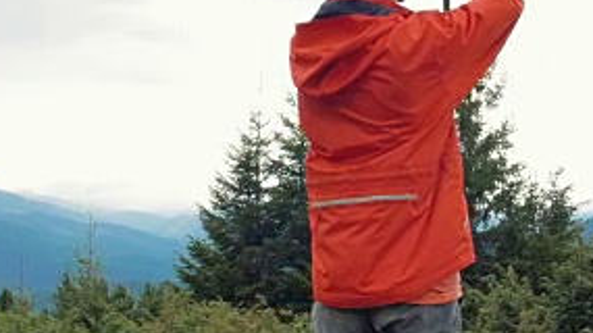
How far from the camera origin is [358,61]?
135 inches

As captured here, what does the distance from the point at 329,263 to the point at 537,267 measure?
98.2 ft

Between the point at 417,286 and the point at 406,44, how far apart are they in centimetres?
75

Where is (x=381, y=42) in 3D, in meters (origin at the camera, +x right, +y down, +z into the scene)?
(0.27, -0.39, 3.38)

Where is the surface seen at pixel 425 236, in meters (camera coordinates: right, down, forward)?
(0.41, 0.22, 3.39)

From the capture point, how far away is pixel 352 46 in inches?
135

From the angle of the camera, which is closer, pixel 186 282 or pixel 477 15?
pixel 477 15

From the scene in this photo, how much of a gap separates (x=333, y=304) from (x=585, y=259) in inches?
407

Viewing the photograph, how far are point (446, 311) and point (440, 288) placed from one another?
0.28 feet

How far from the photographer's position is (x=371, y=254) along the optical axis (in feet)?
11.1

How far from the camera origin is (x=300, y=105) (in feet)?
12.2

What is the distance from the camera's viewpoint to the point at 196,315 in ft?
38.0

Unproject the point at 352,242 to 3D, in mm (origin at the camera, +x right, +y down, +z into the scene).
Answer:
(180, 242, 3434)

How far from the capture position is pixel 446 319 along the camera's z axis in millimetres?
3425

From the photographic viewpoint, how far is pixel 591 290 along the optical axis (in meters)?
13.1

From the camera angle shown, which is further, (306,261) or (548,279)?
(306,261)

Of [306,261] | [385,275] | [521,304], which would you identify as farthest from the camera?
[306,261]

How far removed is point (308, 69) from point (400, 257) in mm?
698

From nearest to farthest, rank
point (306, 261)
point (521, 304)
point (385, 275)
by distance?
point (385, 275) < point (521, 304) < point (306, 261)

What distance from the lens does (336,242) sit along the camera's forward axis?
3.49 metres

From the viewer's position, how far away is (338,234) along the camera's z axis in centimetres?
348

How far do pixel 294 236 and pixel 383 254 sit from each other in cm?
3356
